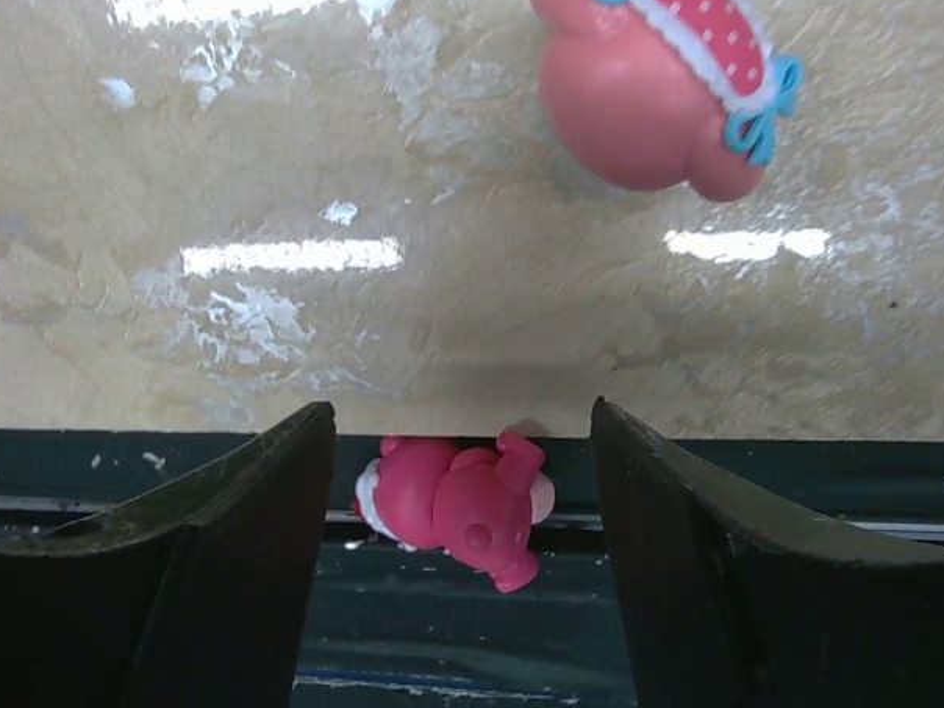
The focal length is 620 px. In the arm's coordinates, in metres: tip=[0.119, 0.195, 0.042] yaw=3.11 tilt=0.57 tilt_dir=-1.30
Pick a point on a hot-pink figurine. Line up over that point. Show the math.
Hot-pink figurine: pixel (455, 502)
Going straight down, the gripper lands at: (486, 362)
Gap right in the image ≈ -0.005 m
Gap up in the image ≈ -0.037 m
Image right, in the arm's axes = (cos(yaw), sin(yaw)) = (cos(3.11), sin(3.11)) = (-1.000, 0.032)
Image up, in the arm's axes = (-sin(yaw), cos(yaw)) = (-0.032, -1.000)
Move = gap right · image right + gap up · image up = -0.005 · (-1.000, 0.032) + (-0.037) · (-0.032, -1.000) = (0.006, 0.037) m
Target = tip + move = (0.119, 0.195) + (0.006, 0.037) = (0.125, 0.232) m
Length of the move = √(0.006² + 0.037²) = 0.037 m
Lined up to begin with (within 0.02 m)? 0.037 ≥ 0.02, so no
